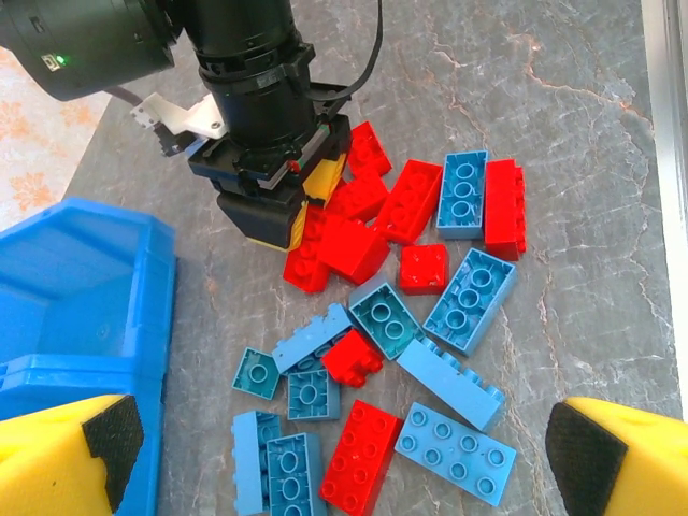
1. Is the red brick seen at x=346, y=249 more than 7 cm in width?
No
